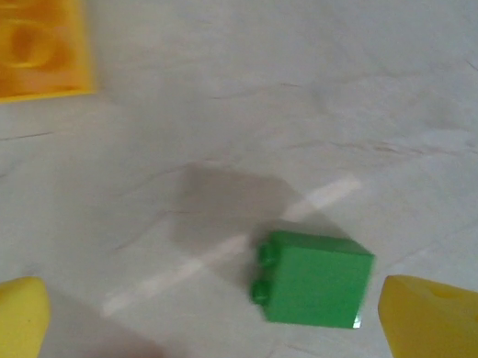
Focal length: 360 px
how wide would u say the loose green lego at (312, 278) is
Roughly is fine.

4 centimetres

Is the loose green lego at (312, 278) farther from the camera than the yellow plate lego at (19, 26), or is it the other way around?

the loose green lego

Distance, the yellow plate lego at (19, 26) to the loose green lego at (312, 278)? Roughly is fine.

13 centimetres

